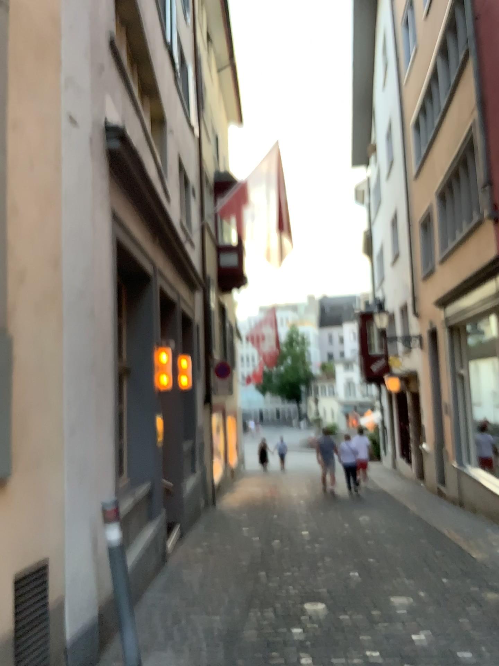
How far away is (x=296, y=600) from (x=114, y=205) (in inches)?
139

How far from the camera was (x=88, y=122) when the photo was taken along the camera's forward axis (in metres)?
3.92

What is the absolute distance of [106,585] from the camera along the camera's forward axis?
3590 millimetres

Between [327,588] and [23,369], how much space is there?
10.2 ft

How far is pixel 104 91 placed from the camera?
438cm

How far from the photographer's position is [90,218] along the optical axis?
3.98 metres

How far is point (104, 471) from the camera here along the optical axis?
4094mm

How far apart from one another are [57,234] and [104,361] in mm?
1223

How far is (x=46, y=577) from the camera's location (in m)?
3.07

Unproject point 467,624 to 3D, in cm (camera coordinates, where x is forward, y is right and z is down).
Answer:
(382, 149, 203)

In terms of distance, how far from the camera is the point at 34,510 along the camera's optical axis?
299 centimetres

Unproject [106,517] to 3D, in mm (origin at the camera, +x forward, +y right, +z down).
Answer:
(3568, -903, 1220)

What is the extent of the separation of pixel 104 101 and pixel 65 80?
0.87 metres

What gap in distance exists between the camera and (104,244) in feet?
14.2

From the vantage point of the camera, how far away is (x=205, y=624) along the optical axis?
411 centimetres

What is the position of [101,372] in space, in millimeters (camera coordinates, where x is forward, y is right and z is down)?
(4168, -1093, 343)

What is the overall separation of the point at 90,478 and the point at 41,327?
1.20 metres
